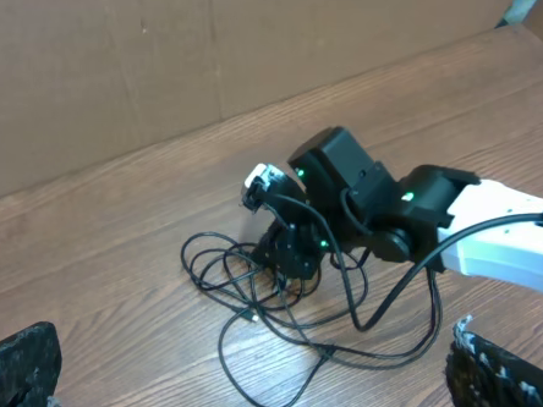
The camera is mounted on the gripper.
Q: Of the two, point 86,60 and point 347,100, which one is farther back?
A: Point 347,100.
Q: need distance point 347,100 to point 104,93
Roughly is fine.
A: Approx. 45 cm.
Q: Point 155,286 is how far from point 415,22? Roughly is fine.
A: Approx. 68 cm.
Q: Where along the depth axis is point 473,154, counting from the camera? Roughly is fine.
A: Approx. 74 cm.
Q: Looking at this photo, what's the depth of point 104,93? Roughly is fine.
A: Approx. 58 cm.
